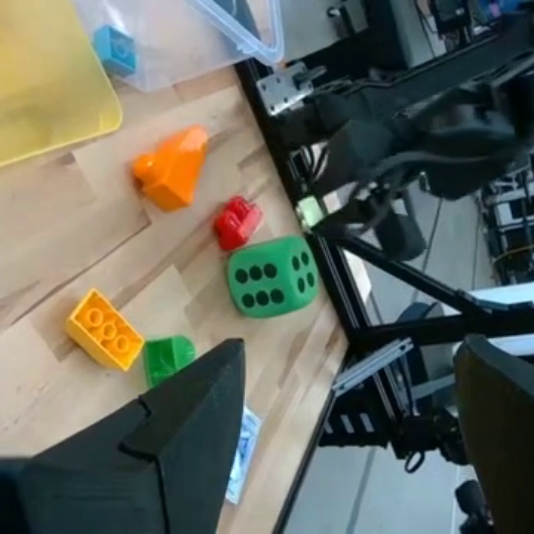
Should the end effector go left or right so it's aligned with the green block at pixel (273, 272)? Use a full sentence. In this image, the green block at pixel (273, 272) sits on the gripper's left.
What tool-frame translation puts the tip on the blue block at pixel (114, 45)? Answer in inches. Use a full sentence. In gripper coordinates, the offset from the fingertips to the blue block at pixel (114, 45) is 6.9 inches to the left, 3.9 inches up and 14.1 inches forward.
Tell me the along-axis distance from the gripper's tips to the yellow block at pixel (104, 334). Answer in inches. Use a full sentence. Along the tool axis, the yellow block at pixel (104, 334) sits beyond the tool tip by 9.1 inches.
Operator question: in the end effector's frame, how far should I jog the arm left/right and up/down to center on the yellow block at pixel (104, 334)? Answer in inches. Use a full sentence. The in-plane displacement from the gripper axis to the yellow block at pixel (104, 334) amounts to 6.5 inches to the left and 4.6 inches down.
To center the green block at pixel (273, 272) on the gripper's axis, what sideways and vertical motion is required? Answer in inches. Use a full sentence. Aligning the claw with the green block at pixel (273, 272) in the gripper's frame takes 1.8 inches to the left and 4.9 inches down.
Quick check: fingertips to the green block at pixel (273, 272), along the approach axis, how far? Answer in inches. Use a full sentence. The forward distance from the fingertips along the approach axis to the green block at pixel (273, 272) is 15.5 inches.
